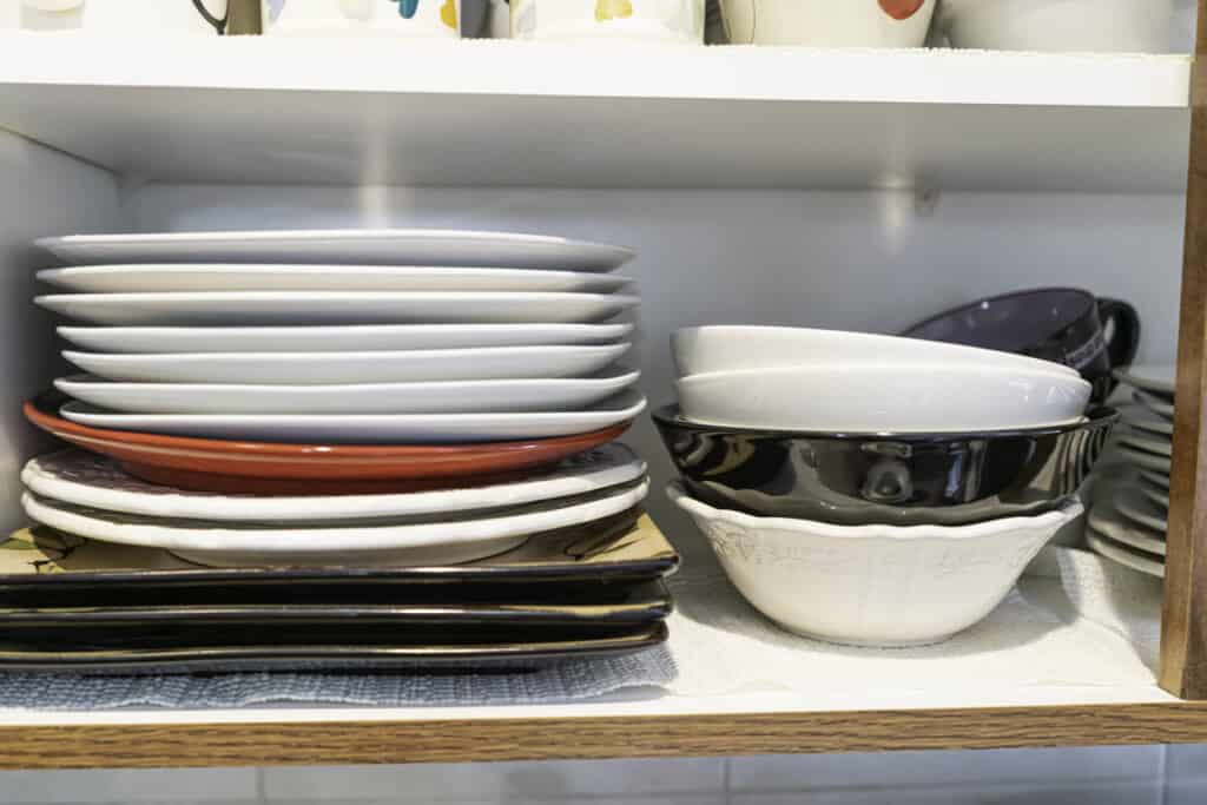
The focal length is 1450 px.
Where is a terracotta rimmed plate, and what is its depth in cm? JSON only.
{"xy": [312, 460], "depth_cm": 58.6}
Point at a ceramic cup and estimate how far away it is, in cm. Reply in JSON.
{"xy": [1047, 330], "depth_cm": 78.8}
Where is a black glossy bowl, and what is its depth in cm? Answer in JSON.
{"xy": [885, 470], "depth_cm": 60.1}
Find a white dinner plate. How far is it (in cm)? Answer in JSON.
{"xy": [248, 509], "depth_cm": 57.8}
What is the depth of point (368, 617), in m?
0.577
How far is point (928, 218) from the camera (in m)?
0.845
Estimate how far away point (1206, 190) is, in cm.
57.6
